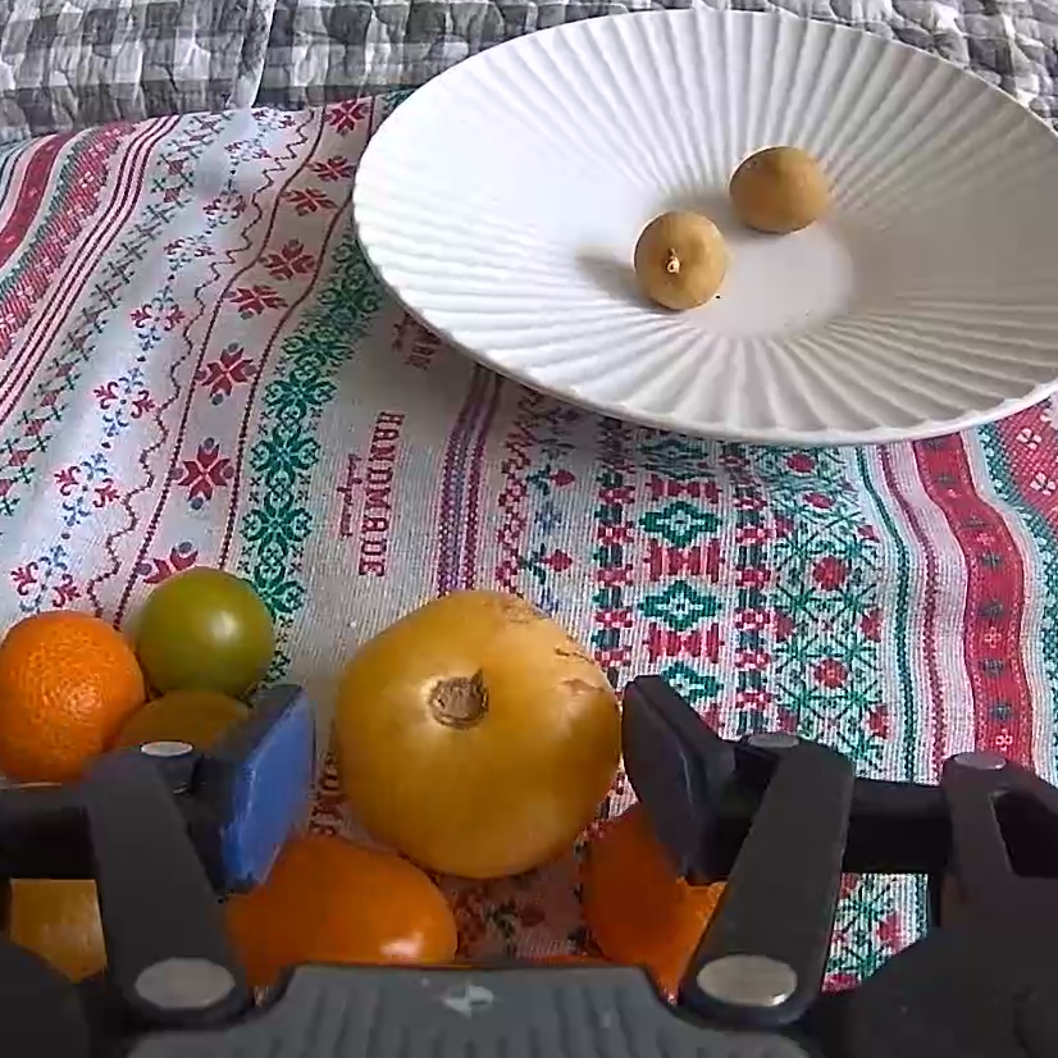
### the yellow fruit located at (x=474, y=720), width
Use meters. Number only.
0.047

### Which one is closer to the lens, the yellow fruit located at (x=474, y=720) or the white ribbed plate located at (x=958, y=281), in this image?
yellow fruit

